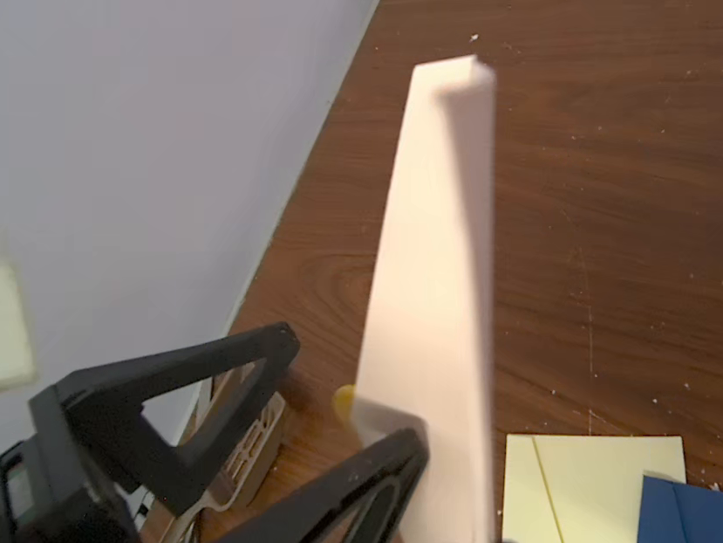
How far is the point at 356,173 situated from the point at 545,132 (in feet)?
0.713

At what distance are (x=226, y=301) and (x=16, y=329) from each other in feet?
1.755

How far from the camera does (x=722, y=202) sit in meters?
0.362

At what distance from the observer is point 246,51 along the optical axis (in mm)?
642

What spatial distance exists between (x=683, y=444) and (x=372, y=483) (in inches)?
9.84

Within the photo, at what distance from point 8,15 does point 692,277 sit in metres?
0.559

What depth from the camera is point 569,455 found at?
14.38 inches

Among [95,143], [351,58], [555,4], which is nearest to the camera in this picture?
[555,4]

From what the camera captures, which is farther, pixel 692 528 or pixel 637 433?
pixel 637 433

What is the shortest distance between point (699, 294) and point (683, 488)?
0.114m

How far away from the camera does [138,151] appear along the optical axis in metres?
0.594

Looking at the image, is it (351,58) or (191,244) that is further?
(351,58)

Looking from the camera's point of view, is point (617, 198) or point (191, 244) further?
point (191, 244)

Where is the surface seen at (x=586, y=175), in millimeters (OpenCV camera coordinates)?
(178, -70, 433)

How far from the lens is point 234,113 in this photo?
648 millimetres

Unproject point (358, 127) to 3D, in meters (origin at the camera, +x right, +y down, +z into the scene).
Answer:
(0.001, -0.150, 0.650)

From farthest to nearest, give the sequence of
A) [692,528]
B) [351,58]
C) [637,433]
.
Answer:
[351,58]
[637,433]
[692,528]

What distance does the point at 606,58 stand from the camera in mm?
457

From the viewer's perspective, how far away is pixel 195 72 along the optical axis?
0.614 meters

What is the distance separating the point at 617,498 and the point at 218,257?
1.532ft

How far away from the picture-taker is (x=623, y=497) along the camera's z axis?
33.5 centimetres

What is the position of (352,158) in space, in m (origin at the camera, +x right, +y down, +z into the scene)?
(-0.004, -0.114, 0.632)

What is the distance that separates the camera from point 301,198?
662 millimetres
